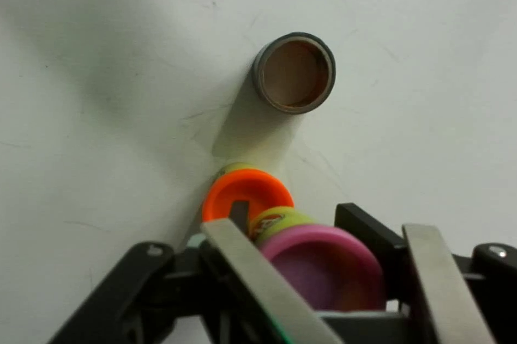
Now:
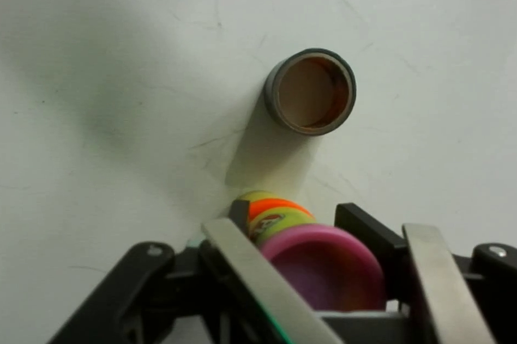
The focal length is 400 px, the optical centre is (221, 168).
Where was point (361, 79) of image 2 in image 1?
[343, 63]
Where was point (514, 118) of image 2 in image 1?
[483, 109]
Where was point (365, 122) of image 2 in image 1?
[345, 104]
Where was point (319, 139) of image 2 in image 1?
[300, 117]
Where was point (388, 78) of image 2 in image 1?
[368, 64]
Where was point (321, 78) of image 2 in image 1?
[305, 59]
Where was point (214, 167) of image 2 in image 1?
[202, 138]
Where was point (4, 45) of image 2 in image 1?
[11, 12]
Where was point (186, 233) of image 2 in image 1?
[174, 199]
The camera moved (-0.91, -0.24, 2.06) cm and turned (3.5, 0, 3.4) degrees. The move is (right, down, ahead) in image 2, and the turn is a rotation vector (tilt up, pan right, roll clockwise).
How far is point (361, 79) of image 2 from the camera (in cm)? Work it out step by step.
Match in image 1: (343, 63)
Lens distortion: small
With the camera's turn undone = (343, 63) rotated by (-3.5, 0, -3.4) degrees = (336, 82)
Disparity in x = 336 - 361 = -25 px
Pixels from centre = 336 - 221 = 115 px
Depth = (focal length * move right - pixels from centre * move ahead) / disparity = (400 * (-0.91) - 115 * 2.06) / (-25) = (-364 - 236.9) / (-25) = -600.9 / (-25) = 24.0 cm
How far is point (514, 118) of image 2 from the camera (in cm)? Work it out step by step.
Match in image 1: (483, 109)
Lens distortion: small
With the camera's turn undone = (483, 109) rotated by (-3.5, 0, -3.4) degrees = (478, 119)
Disparity in x = 478 - 514 = -36 px
Pixels from centre = 478 - 221 = 257 px
Depth = (focal length * move right - pixels from centre * move ahead) / disparity = (400 * (-0.91) - 257 * 2.06) / (-36) = (-364 - 529.42) / (-36) = -893.42 / (-36) = 24.8 cm
